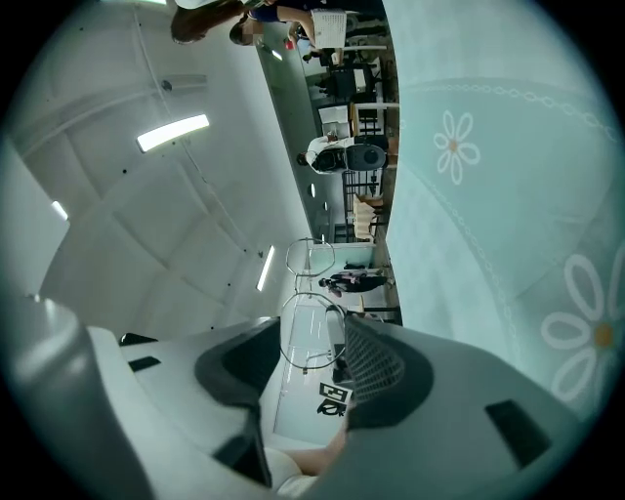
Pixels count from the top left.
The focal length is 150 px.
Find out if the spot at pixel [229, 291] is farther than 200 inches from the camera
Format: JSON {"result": false}
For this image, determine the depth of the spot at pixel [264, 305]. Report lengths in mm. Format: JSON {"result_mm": 4135}
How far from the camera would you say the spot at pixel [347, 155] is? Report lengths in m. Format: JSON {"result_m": 1.39}
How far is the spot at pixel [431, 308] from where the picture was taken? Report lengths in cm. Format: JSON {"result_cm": 33}
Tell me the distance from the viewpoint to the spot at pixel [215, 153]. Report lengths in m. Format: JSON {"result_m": 2.59}
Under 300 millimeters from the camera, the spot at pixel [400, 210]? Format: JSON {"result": false}
